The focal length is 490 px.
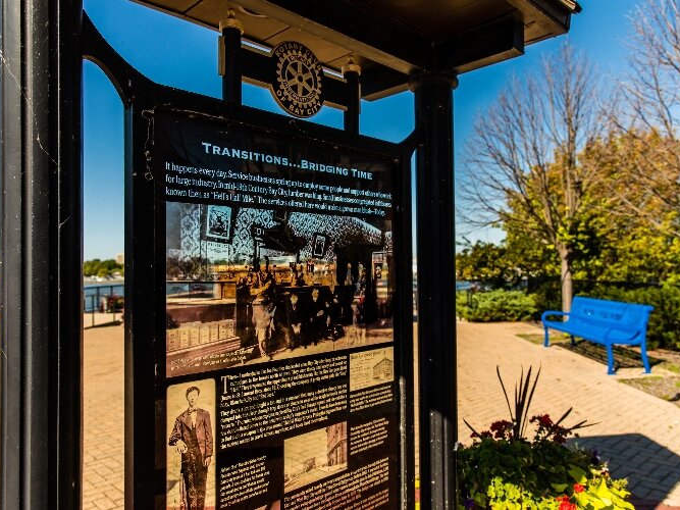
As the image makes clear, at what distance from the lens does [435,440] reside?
2.66 meters

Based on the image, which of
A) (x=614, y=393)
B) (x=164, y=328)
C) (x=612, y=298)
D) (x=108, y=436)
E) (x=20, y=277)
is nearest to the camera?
(x=20, y=277)

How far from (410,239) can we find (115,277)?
28441mm

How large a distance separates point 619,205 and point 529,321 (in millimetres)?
5121

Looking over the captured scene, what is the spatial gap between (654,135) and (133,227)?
865 centimetres

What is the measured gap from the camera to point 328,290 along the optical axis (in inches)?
87.2

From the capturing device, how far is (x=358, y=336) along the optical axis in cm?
233

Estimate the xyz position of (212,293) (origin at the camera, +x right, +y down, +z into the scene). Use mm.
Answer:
(-467, 141, 1814)

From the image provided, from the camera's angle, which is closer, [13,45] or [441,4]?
[13,45]

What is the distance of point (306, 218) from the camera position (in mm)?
2124

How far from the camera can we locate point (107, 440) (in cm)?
527

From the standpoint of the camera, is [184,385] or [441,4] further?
[441,4]

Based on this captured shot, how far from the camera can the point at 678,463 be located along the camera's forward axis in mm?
4333

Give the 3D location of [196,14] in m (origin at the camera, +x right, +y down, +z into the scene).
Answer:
(-0.71, -1.19, 2.46)

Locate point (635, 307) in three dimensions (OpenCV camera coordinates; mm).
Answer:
(5082, 903, 8235)

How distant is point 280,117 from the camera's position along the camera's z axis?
2037 millimetres

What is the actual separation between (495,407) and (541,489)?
3.54 metres

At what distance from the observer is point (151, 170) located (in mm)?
1678

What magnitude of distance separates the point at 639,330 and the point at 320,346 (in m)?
7.59

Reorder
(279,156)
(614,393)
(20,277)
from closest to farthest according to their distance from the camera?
(20,277) < (279,156) < (614,393)

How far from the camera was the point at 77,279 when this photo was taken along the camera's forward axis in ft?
4.85

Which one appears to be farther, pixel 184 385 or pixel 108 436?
pixel 108 436

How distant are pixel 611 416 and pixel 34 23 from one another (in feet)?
21.2
